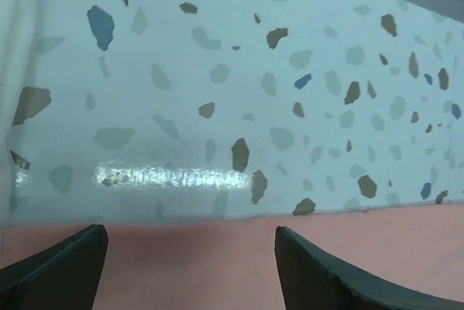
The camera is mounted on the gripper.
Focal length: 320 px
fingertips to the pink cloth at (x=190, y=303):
59 millimetres
